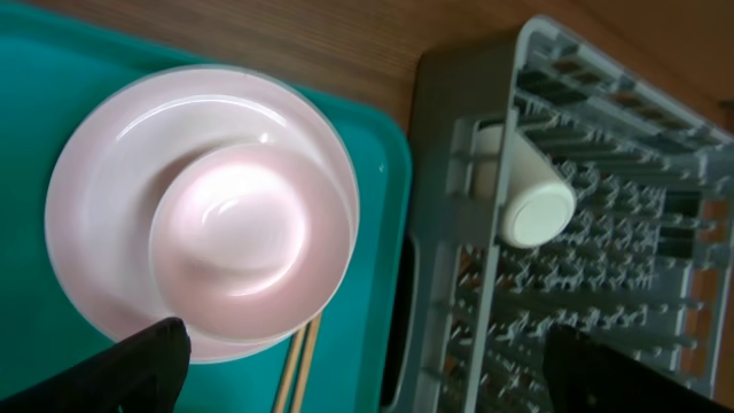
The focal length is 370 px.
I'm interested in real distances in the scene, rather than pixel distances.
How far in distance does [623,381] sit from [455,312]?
218mm

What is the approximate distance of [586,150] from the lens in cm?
37.2

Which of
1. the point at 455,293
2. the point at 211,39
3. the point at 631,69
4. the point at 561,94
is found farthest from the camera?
the point at 631,69

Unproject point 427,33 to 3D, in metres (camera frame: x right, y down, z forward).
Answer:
(0.054, -0.158, 0.337)

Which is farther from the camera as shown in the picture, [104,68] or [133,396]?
[104,68]

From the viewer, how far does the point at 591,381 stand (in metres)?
0.076

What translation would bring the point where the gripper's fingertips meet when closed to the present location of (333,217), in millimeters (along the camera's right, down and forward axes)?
(-23, -27, 162)

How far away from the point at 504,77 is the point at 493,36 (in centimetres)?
4.2

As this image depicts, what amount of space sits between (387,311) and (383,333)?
0.019 meters

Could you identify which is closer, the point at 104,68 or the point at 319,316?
the point at 104,68

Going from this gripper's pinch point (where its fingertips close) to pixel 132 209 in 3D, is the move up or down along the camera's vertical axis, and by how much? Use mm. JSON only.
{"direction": "up", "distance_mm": 33}

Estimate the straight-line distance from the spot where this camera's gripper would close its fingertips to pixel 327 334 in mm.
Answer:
221

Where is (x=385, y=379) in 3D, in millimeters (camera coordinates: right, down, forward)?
(15, 147, 319)

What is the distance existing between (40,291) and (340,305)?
0.630 ft

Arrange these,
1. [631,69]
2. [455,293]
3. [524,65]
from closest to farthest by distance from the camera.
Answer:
[455,293], [524,65], [631,69]

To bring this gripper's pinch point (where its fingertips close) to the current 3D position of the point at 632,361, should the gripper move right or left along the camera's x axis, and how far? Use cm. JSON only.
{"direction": "right", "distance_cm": 5.2}

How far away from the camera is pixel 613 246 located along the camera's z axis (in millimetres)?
484

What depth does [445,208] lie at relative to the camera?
0.290 metres

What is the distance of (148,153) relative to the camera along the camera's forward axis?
0.224m

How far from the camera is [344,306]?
30.9 cm

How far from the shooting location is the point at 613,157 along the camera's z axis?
0.391 meters

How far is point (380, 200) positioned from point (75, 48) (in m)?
0.223

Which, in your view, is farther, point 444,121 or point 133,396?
point 444,121

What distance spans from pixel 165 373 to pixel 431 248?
0.232 meters

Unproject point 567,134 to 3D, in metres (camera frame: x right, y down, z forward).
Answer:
(0.182, -0.067, 0.340)

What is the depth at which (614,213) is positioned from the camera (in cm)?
48.3

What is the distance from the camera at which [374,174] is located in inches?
12.39
